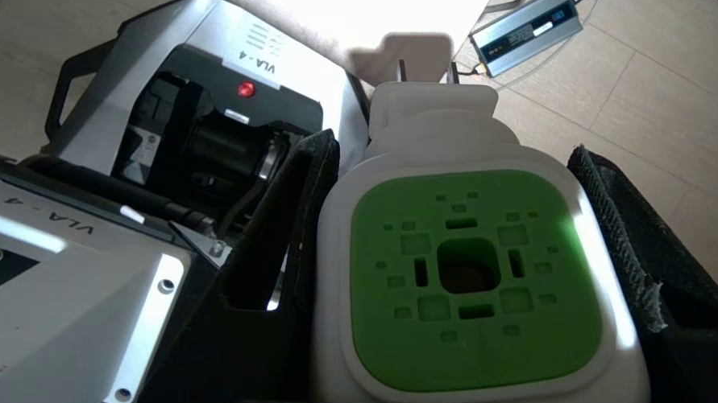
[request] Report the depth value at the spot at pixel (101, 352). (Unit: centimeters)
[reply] I'd say 33.0 centimeters.
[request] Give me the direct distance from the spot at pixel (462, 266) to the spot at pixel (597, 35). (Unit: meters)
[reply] They're about 1.163 meters apart.
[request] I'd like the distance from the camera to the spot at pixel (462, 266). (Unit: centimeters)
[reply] About 8.8 centimeters from the camera.
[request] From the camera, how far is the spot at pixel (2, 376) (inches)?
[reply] Looks like 9.4 inches.
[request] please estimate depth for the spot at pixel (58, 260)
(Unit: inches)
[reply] Roughly 13.0 inches from the viewpoint.
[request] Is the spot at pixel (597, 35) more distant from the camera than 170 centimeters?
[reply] no
